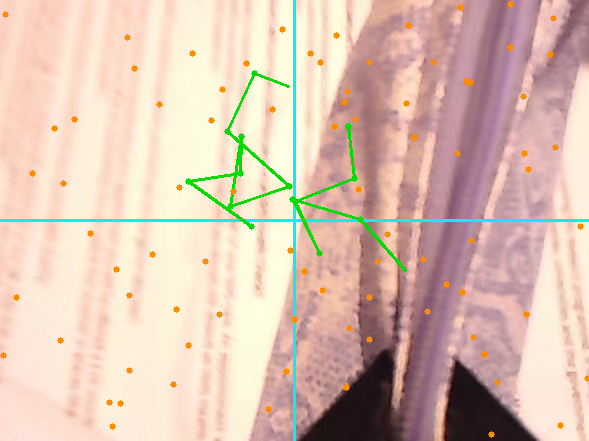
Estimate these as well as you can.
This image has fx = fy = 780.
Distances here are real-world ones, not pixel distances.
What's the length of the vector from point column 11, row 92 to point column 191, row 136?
2.2 inches
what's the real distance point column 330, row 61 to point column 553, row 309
4.0 inches
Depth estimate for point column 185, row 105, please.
9.6 inches
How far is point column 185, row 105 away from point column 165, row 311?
2.6 inches
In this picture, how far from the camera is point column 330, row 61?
9.7 inches
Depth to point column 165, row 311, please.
8.6 inches
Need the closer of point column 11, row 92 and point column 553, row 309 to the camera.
Point column 553, row 309
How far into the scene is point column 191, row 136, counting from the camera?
9.4 inches
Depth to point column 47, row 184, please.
9.3 inches
